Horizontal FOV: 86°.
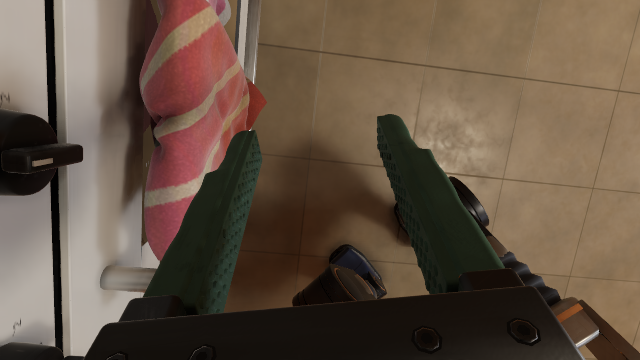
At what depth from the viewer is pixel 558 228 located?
1.118m

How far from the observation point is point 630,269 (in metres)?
1.165

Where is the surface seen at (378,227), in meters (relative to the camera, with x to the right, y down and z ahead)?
(0.184, 0.149, 1.076)

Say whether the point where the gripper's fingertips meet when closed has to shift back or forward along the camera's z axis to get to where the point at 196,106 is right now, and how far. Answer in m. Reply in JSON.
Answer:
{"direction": "forward", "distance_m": 0.060}

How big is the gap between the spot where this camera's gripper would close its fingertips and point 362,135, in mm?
867

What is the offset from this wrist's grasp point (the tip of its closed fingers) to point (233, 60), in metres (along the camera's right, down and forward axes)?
(-0.065, -0.072, 0.096)

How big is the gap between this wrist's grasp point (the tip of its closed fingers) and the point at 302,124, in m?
0.846

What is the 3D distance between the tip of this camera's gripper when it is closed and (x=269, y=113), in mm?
851

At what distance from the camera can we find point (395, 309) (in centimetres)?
6.0

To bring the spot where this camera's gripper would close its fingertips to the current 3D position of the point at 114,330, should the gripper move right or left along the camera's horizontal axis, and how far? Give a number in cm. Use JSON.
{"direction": "left", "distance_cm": 3.7}

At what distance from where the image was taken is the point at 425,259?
9.3cm

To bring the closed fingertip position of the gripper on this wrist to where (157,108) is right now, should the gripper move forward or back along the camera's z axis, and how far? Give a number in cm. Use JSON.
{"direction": "forward", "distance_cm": 5.0}

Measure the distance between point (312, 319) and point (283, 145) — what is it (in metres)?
0.961

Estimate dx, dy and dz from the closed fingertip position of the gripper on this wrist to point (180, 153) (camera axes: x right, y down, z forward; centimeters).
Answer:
(-9.1, 0.3, 6.0)

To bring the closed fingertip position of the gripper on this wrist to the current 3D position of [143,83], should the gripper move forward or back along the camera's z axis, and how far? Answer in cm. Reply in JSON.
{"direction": "forward", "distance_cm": 6.4}

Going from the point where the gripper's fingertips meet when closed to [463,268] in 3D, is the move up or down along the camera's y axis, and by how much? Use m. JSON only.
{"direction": "down", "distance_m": 0.040}

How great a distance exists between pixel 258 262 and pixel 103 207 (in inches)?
34.07

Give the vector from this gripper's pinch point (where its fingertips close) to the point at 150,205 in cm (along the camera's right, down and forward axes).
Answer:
(-11.5, 3.8, 6.7)

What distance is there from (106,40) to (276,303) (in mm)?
1005

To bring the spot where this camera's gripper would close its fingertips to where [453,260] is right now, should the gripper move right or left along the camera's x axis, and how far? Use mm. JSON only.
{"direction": "right", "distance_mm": 33}
